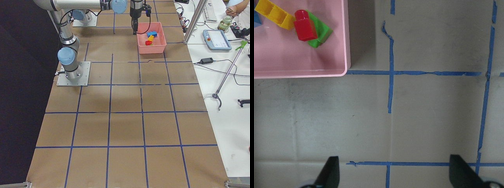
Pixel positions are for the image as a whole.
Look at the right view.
Prompt: What's the distance between the gripper's fingertips and the red block @ (303, 25), in cm? A rough figure will do.
Response: 33

Prompt: What's the distance between the gripper's fingertips and the green block @ (320, 32), in cm? A rough figure will do.
Response: 34

